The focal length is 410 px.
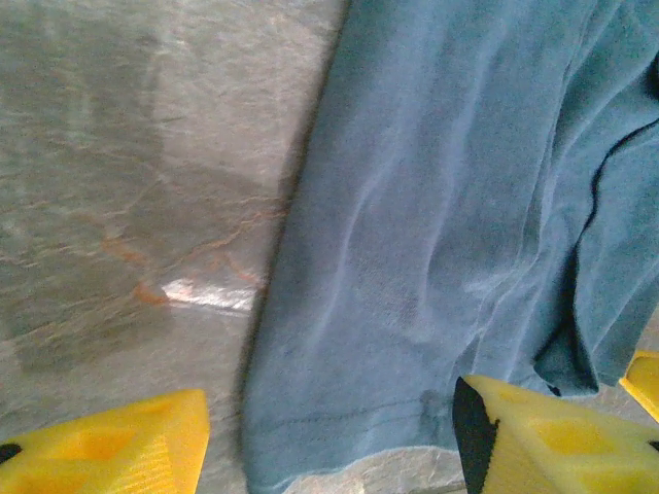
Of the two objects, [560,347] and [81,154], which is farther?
[560,347]

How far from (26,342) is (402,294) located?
10.7 centimetres

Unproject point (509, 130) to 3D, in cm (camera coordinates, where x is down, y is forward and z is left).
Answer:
(-4.2, 14.2, -6.5)

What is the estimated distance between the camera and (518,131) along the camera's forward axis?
144 millimetres

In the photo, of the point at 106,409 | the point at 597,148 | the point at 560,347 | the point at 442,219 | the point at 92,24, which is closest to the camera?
the point at 92,24

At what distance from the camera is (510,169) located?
14.7cm

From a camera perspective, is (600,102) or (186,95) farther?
(600,102)

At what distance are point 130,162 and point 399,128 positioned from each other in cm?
7.3

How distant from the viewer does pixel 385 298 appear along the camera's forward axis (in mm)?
138

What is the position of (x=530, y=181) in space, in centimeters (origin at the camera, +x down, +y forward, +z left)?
(-2.5, 15.0, -7.7)

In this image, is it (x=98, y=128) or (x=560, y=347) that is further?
(x=560, y=347)

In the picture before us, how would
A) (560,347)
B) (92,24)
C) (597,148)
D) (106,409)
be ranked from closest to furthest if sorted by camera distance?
(92,24) < (106,409) < (597,148) < (560,347)

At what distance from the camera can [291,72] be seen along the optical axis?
0.101m

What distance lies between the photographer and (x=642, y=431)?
0.067m

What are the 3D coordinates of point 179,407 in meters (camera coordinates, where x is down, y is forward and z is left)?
(0.032, 0.080, 0.029)

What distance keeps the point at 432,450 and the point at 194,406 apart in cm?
15.2

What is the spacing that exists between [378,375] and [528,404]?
0.081 m

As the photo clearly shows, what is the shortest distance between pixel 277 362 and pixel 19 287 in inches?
2.83

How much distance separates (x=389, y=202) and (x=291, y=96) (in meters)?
0.045

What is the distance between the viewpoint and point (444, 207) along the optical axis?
13.8 centimetres

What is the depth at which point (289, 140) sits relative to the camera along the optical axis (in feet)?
0.349

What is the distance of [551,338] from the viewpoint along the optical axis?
20.8 cm

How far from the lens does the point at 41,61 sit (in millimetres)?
77
